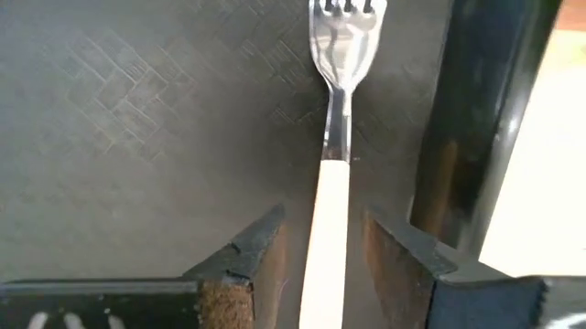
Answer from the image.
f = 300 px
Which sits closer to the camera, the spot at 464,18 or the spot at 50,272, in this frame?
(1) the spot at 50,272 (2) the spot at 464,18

(2)

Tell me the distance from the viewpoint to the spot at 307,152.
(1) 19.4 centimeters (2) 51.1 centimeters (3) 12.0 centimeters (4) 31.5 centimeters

(3)

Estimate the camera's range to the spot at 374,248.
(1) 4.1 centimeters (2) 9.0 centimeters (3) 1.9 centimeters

(2)

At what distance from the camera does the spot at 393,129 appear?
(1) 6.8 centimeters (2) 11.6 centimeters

(2)

